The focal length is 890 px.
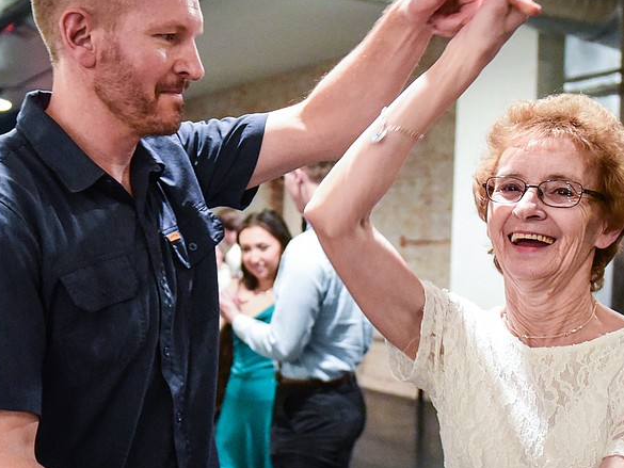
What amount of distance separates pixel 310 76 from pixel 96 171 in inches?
358

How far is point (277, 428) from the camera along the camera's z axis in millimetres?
2968

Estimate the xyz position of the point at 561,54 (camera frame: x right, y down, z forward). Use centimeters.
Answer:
(186, -133, 665)

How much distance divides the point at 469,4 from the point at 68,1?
0.66 metres

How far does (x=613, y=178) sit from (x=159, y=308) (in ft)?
2.46

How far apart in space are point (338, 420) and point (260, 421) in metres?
0.45

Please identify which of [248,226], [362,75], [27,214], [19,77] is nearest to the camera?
[27,214]

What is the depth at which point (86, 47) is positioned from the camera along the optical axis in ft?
4.50

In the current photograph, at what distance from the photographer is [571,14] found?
19.3ft

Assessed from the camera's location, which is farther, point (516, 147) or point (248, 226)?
point (248, 226)

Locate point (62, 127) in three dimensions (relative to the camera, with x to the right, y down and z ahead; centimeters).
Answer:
(-39, -17, 142)

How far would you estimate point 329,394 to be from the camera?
9.76 feet

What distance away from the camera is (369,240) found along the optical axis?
1443 mm

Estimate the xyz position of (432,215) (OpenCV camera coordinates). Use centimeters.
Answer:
(117, -17, 862)

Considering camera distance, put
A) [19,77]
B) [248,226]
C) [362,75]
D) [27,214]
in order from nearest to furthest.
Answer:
[27,214]
[362,75]
[248,226]
[19,77]

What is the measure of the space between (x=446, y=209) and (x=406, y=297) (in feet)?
23.1

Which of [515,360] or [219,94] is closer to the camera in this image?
[515,360]

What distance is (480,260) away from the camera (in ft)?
23.1

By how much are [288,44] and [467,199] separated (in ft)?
10.4

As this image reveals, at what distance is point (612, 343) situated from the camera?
1.34 meters

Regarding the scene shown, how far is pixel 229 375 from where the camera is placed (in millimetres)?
3394

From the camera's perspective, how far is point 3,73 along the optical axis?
11.8 m

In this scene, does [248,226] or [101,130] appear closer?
[101,130]
